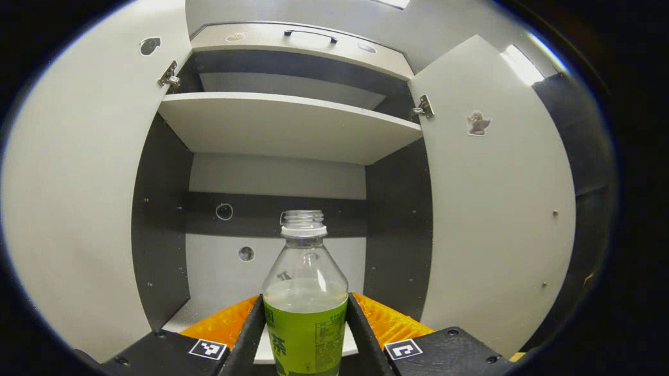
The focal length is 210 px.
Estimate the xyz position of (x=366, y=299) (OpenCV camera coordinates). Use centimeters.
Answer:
(2.5, 8.8, 12.5)

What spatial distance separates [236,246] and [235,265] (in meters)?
0.054

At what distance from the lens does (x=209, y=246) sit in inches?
15.82

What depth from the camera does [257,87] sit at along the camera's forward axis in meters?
0.408

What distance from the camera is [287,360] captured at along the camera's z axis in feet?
0.310

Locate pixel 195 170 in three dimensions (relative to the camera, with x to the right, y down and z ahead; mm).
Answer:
(-332, -57, 420)

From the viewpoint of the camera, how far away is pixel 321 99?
48.1cm

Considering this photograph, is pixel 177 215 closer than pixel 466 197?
No

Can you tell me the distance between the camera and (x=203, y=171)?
0.428 metres

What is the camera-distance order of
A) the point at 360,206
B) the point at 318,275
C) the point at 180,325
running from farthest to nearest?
the point at 360,206 > the point at 180,325 > the point at 318,275

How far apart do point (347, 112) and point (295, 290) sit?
0.294 meters

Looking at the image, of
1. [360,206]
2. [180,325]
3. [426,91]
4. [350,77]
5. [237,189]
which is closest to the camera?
[180,325]

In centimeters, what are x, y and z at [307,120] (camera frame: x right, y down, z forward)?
(-4.2, -13.1, 33.4)

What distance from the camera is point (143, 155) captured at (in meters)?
0.192

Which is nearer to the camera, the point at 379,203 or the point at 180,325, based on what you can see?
the point at 180,325

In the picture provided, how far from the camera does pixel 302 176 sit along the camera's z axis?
0.521m

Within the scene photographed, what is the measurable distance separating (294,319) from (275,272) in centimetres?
3.7

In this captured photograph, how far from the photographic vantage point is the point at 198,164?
16.75 inches

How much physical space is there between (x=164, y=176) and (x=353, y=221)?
1.518 feet

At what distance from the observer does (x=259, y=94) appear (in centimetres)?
26.1

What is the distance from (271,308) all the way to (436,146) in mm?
356

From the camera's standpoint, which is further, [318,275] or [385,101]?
[385,101]

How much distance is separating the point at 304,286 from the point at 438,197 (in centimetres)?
29.2
